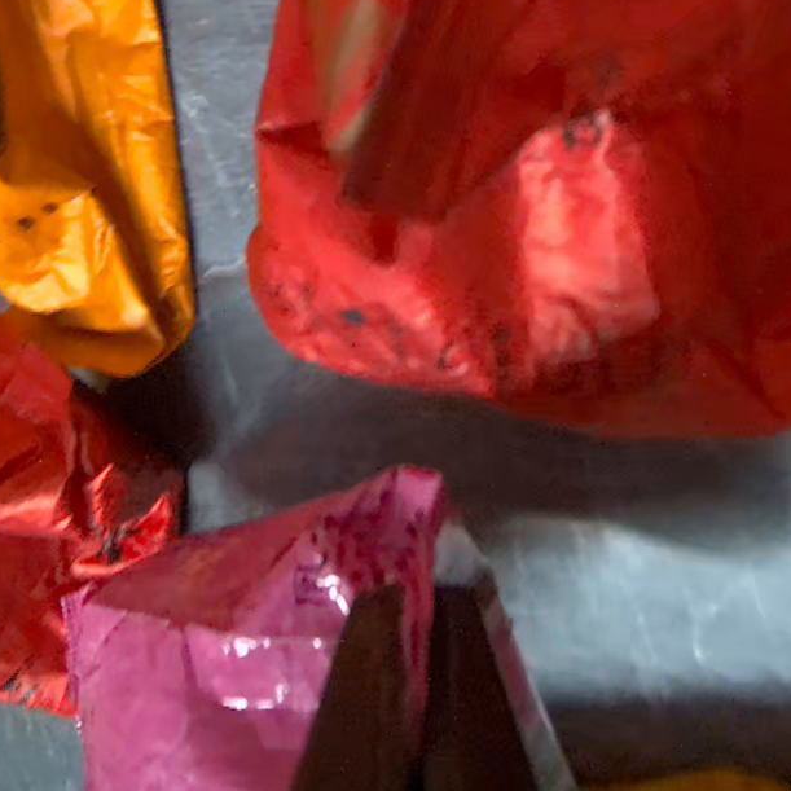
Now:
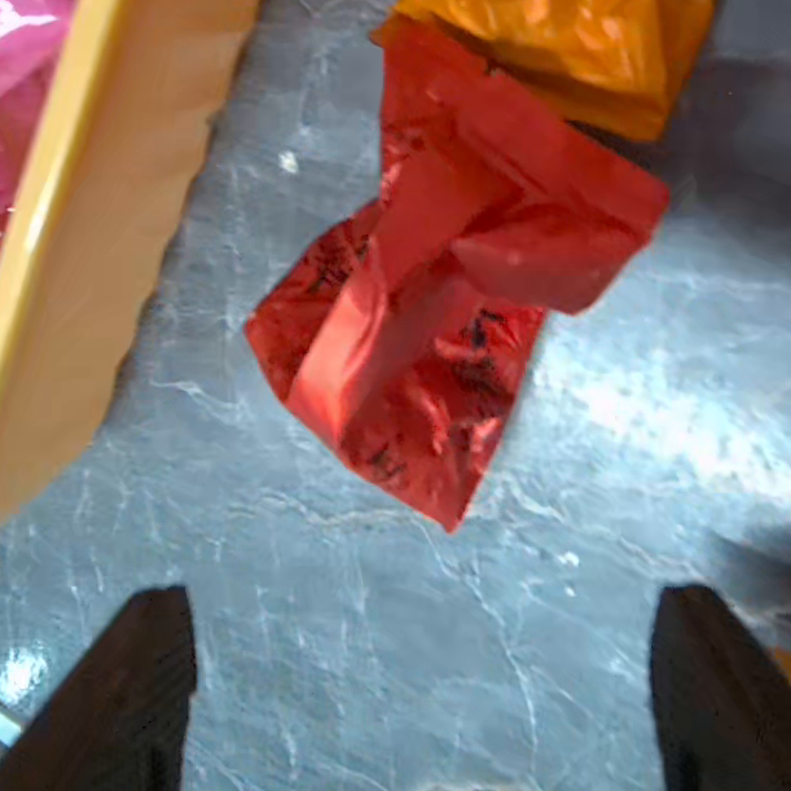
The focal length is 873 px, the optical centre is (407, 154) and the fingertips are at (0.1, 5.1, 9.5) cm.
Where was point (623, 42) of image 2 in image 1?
[114, 290]
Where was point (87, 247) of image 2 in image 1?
out of view
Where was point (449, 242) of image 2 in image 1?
out of view
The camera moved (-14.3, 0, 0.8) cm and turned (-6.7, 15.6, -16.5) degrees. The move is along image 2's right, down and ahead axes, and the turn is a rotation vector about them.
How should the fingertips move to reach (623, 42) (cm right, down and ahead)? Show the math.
In image 1: (114, 290)
Lens distortion: small
With the camera's turn undone = (114, 290) rotated by (6.7, -15.6, 16.5) degrees = (-196, 62)
Parallax in x = -196 - 623 = -819 px
Pixels from centre = -196 - 407 = -603 px
Depth = (focal length × move right - pixels from centre × move ahead) / parallax = (873 × (-14.3) - (-603) × 0.8) / (-819) = (-12483.9 - (-482.4)) / (-819) = -12001.5 / (-819) = 14.7 cm
Right of the camera = (x - centre x) × depth / focal length = (623 - 407) × 14.7 / 873 = 3.6 cm
Down from the camera = (y - centre y) × depth / focal length = (42 - 154) × 14.7 / 873 = -1.9 cm
From the fingertips = (right, down, depth) - fingertips = (3.6, -1.9, 14.7) - (0.1, 5.1, 9.5) = (3.5, -7.0, 5.2) cm
Between the fingers? no
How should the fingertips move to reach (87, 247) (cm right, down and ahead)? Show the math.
In image 1: out of view, so can't triangulate
Depth ≈ 15.0 cm
Right of the camera = (x - centre x) × depth / focal length = (87 - 407) × 15.0 / 873 = -5.5 cm
Down from the camera = (y - centre y) × depth / focal length = (247 - 154) × 15.0 / 873 = 1.6 cm
From the fingertips = (right, down, depth) - fingertips = (-5.5, 1.6, 15.0) - (0.1, 5.1, 9.5) = (-5.6, -3.5, 5.5) cm
Between the fingers? no
